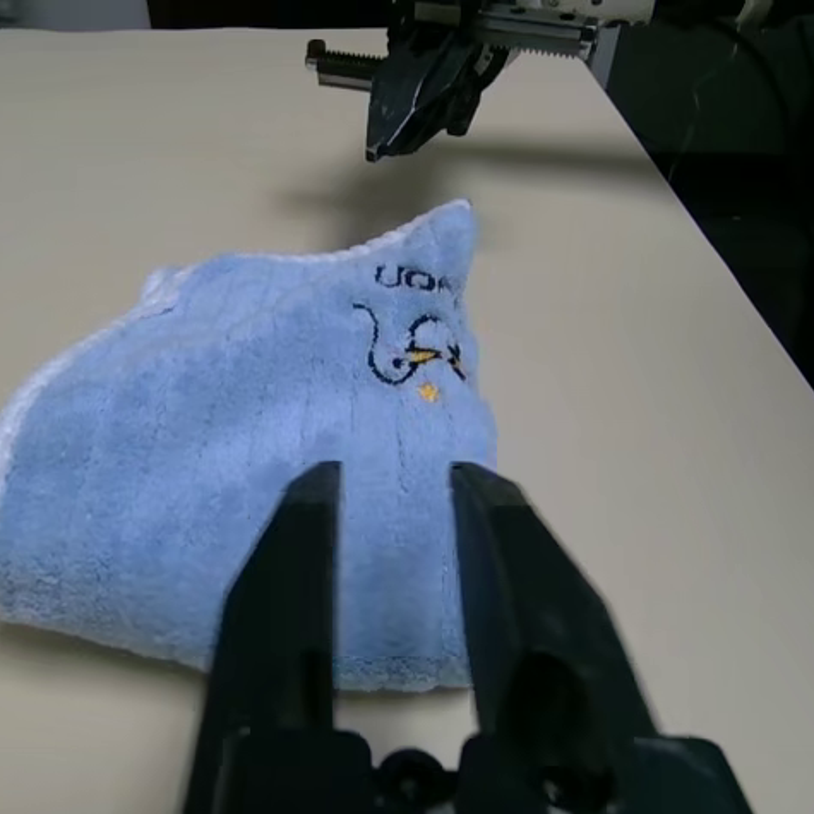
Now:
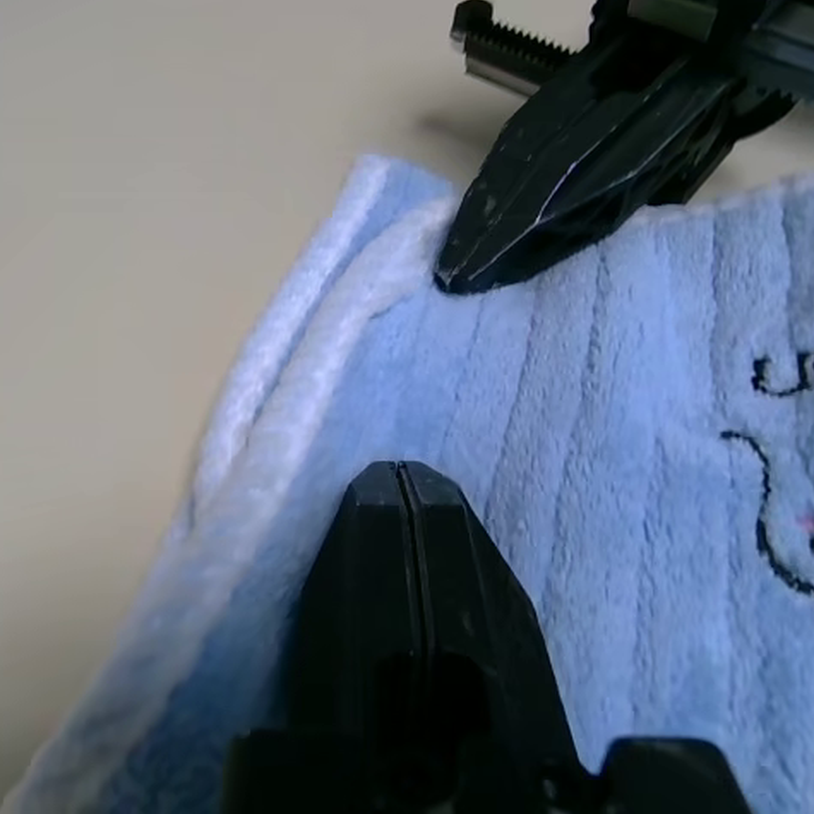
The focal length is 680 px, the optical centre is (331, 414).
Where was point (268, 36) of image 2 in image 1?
[93, 230]
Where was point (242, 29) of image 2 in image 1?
[73, 229]
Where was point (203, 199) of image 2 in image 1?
[54, 349]
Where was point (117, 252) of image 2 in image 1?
out of view
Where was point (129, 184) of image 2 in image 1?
out of view
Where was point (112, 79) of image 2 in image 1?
out of view
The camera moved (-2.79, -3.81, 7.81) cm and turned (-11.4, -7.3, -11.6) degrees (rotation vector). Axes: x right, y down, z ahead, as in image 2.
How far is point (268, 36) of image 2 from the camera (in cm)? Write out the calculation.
Same point in image 1: (93, 230)
Lens distortion: small
Without the rotation = (93, 230) rotated by (11.4, 7.3, 11.6) degrees = (228, 45)
Parallax in x = 228 - 268 = -40 px
Pixels from centre = 228 - 331 = -103 px
Depth = (focal length × move right - pixels from centre × move ahead) / parallax = (680 × (-2.79) - (-103) × 7.81) / (-40) = (-1897.2 - (-804.43)) / (-40) = -1092.77 / (-40) = 27.3 cm
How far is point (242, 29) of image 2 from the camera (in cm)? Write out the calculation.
Same point in image 1: (73, 229)
Lens distortion: small
Without the rotation = (73, 229) rotated by (11.4, 7.3, 11.6) degrees = (208, 41)
Parallax in x = 208 - 242 = -34 px
Pixels from centre = 208 - 331 = -123 px
Depth = (focal length × move right - pixels from centre × move ahead) / parallax = (680 × (-2.79) - (-123) × 7.81) / (-34) = (-1897.2 - (-960.63)) / (-34) = -936.57 / (-34) = 27.5 cm
